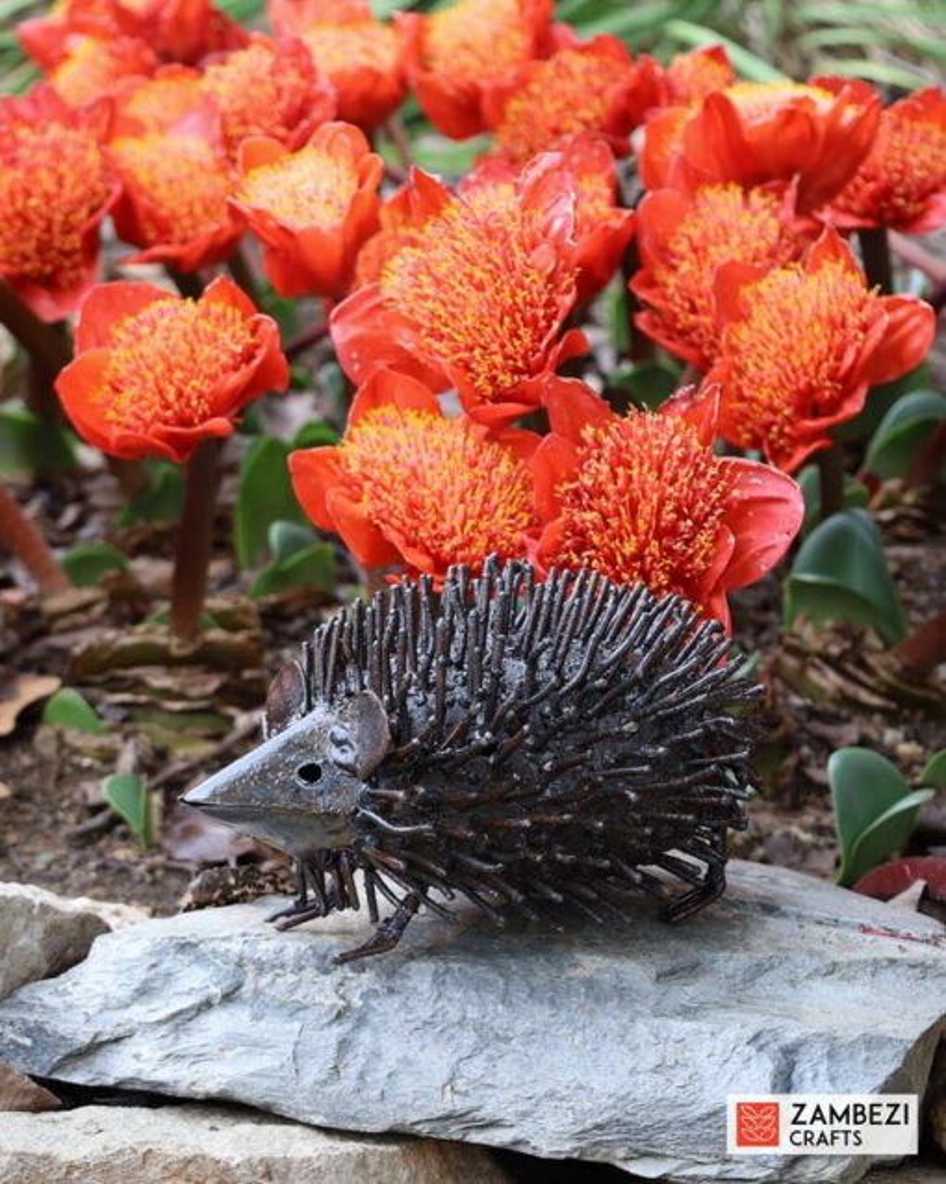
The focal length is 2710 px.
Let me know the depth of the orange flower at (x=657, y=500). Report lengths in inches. 42.0 in.
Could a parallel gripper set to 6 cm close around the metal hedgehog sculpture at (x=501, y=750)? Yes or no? No.
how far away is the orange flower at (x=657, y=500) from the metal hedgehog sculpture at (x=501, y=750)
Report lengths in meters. 0.160 m.
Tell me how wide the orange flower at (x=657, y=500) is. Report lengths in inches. 4.2 in.
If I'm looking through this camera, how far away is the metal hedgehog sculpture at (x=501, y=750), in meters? 0.952 m.
